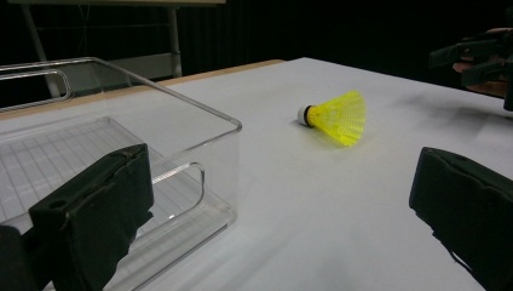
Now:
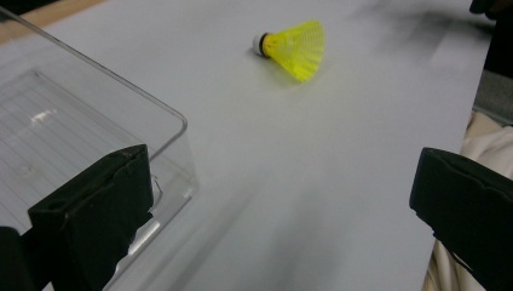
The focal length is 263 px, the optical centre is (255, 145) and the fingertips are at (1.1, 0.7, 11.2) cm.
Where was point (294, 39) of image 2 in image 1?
[337, 111]
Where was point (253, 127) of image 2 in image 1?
[296, 177]
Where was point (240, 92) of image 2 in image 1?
[284, 149]
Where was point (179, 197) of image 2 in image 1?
[214, 224]
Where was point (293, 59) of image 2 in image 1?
[336, 128]
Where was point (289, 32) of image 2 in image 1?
[332, 104]
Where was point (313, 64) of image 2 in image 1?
[355, 134]
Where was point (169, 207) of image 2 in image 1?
[203, 230]
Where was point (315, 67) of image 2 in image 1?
[357, 136]
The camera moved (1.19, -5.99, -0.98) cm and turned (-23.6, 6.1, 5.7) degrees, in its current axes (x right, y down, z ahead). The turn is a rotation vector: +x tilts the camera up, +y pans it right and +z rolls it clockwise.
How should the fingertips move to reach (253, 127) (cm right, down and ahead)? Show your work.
Match in image 1: (296, 177)
Lens distortion: small
Corrected for the turn = (296, 177) rotated by (23.6, -6.1, -5.7) degrees = (266, 64)
Disparity in y = 64 − 127 = -63 px
Pixels from centre = 64 − 145 = -81 px
Depth = (focal length × move down − pixels from centre × move ahead) ÷ disparity = (263 × (-5.99) − (-81) × (-0.98)) ÷ (-63) = (-1575.37 − 79.38) ÷ (-63) = -1654.75 ÷ (-63) = 26.3 cm
Right of the camera = (x − centre x) × depth ÷ focal length = (253 − 255) × 26.3 ÷ 263 = -0.2 cm
Down from the camera = (y − centre y) × depth ÷ focal length = (127 − 145) × 26.3 ÷ 263 = -1.8 cm
From the fingertips = (right, down, depth) − fingertips = (-0.2, -1.8, 26.3) − (1.1, 0.7, 11.2) = (-1.3, -2.5, 15.1) cm
Between the fingers? no
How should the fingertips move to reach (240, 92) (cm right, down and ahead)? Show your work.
Match in image 1: (284, 149)
Lens distortion: small
Corrected for the turn = (284, 149) rotated by (23.6, -6.1, -5.7) degrees = (251, 33)
Disparity in y = 33 − 92 = -59 px
Pixels from centre = 33 − 145 = -112 px
Depth = (focal length × move down − pixels from centre × move ahead) ÷ disparity = (263 × (-5.99) − (-112) × (-0.98)) ÷ (-59) = (-1575.37 − 109.76) ÷ (-59) = -1685.13 ÷ (-59) = 28.6 cm
Right of the camera = (x − centre x) × depth ÷ focal length = (240 − 255) × 28.6 ÷ 263 = -1.6 cm
Down from the camera = (y − centre y) × depth ÷ focal length = (92 − 145) × 28.6 ÷ 263 = -5.8 cm
From the fingertips = (right, down, depth) − fingertips = (-1.6, -5.8, 28.6) − (1.1, 0.7, 11.2) = (-2.7, -6.5, 17.4) cm
Between the fingers? no
